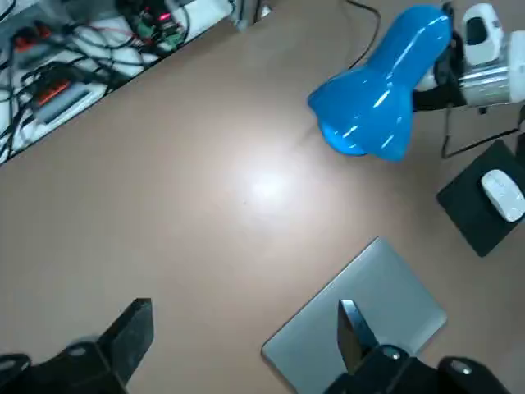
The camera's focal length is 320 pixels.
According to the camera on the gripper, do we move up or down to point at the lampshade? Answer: up
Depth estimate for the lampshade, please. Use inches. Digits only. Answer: 10.8
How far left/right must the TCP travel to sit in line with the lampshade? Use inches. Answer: right 3.6
